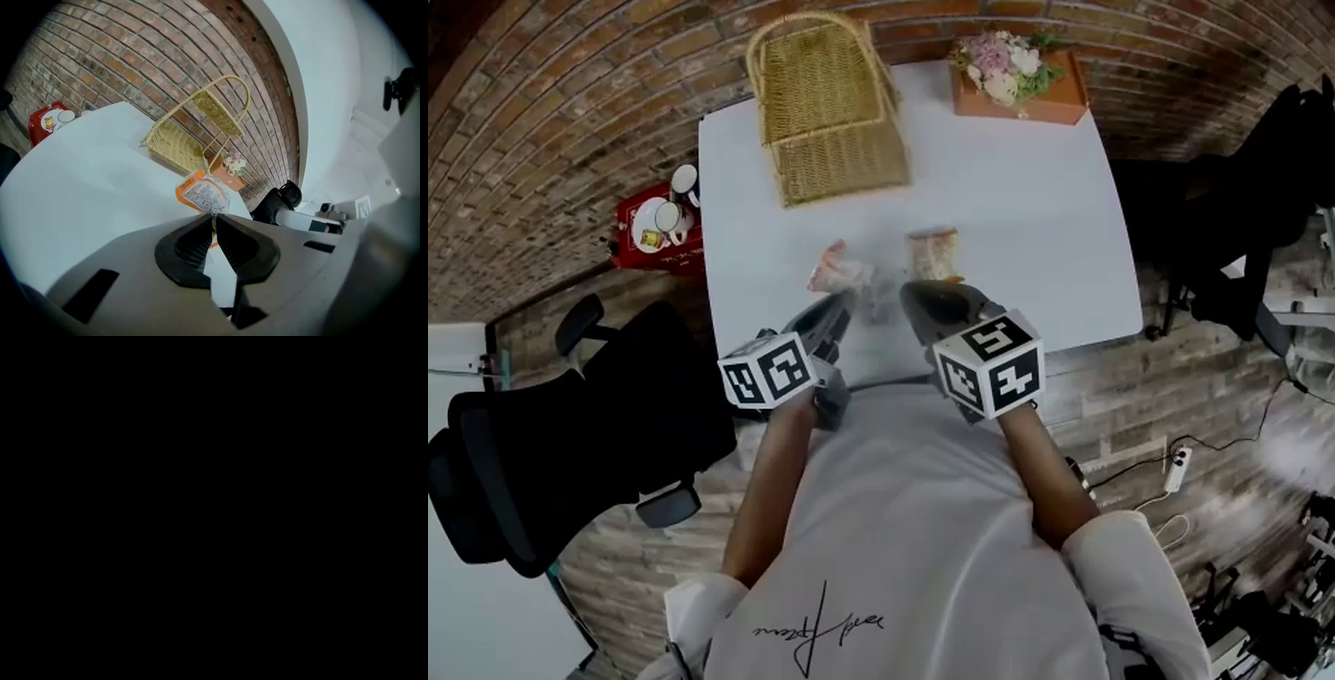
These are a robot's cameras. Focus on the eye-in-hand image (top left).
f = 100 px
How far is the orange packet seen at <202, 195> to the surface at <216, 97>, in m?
0.466 m

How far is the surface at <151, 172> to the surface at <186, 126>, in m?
0.323 m

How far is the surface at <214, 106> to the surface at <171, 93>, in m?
0.283 m

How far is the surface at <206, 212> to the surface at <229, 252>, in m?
0.051 m

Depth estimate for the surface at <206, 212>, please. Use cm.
10.8 cm

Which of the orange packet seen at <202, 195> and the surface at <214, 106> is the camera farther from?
The surface at <214, 106>

